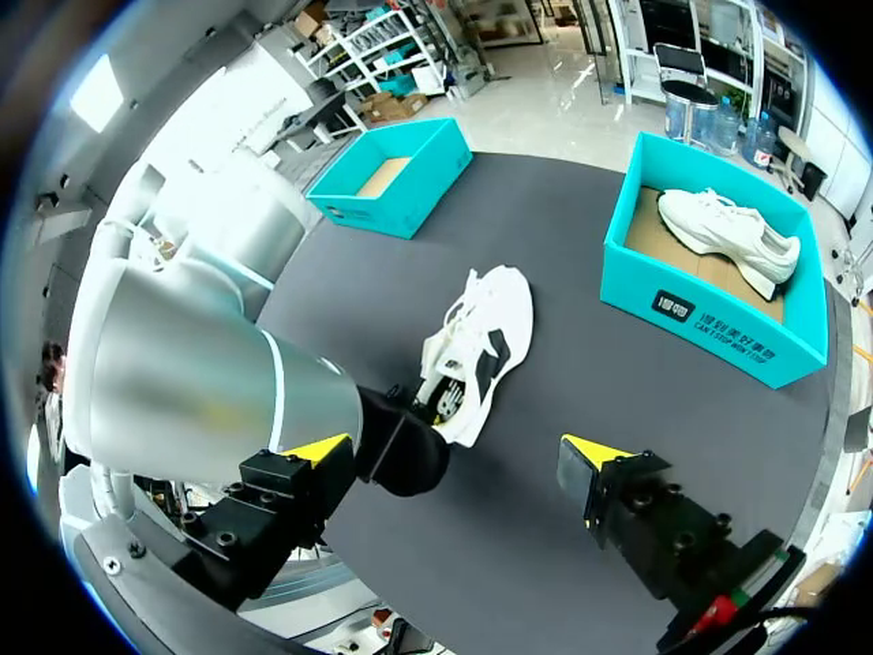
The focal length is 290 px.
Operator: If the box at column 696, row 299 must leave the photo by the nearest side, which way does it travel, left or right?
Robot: right
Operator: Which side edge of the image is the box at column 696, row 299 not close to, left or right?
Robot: left
